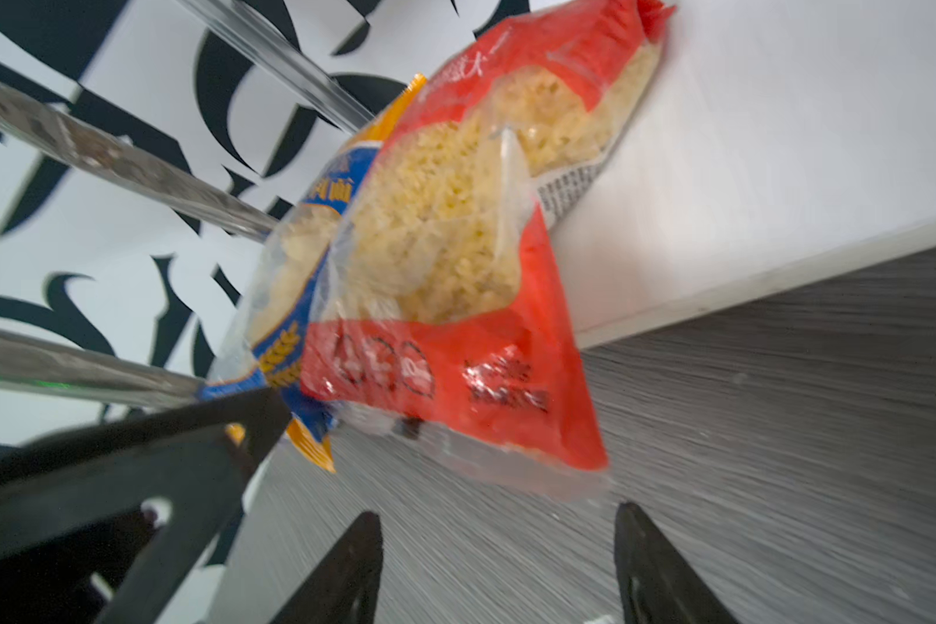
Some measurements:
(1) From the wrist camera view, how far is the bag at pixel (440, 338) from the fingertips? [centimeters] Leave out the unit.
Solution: 6.8
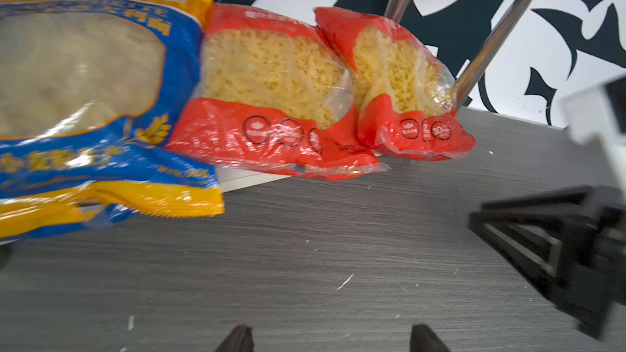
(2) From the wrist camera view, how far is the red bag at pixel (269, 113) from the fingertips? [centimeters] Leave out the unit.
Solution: 16.8
